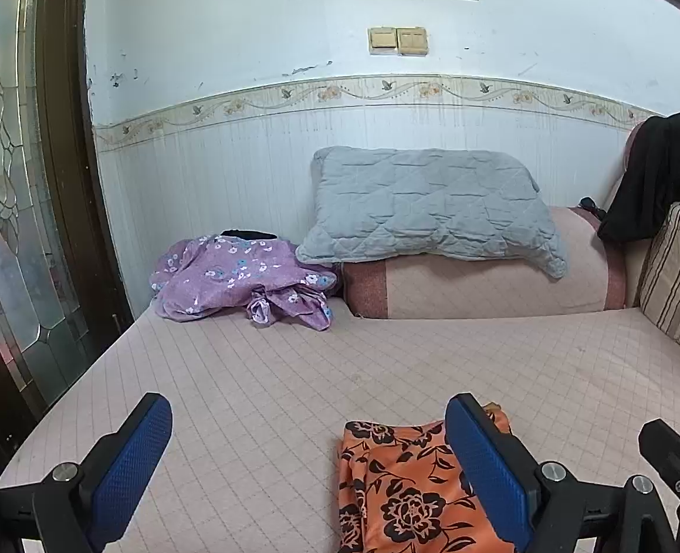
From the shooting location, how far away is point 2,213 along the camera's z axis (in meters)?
0.620

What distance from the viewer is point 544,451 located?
431mm

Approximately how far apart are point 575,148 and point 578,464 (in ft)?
3.178

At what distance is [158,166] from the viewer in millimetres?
1049

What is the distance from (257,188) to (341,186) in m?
0.347

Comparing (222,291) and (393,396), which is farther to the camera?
(222,291)

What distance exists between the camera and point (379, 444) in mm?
405

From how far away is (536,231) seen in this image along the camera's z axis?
0.730 metres

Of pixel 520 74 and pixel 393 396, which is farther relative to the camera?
pixel 520 74

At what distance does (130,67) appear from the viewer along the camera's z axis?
2.975ft

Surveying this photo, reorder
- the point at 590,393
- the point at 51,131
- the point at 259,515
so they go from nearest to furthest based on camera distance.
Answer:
the point at 259,515, the point at 590,393, the point at 51,131

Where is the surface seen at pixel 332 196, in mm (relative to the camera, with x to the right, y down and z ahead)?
(-16, -186, 823)

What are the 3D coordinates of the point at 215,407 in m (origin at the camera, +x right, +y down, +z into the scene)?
(-0.202, 0.214, 0.538)

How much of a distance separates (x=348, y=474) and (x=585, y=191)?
1.146 m

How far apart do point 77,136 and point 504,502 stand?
50.34 inches

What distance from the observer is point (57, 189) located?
809mm

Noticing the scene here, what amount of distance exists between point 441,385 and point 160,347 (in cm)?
57.7

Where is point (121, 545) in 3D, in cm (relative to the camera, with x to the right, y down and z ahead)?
(-25.6, 32.3, 28.1)

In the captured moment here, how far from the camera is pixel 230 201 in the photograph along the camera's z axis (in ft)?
3.568

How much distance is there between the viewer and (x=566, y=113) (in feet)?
2.946

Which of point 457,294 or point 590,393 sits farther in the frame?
point 457,294

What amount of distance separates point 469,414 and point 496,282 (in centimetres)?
76.6

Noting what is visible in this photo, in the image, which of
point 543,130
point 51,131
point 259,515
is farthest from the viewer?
point 543,130
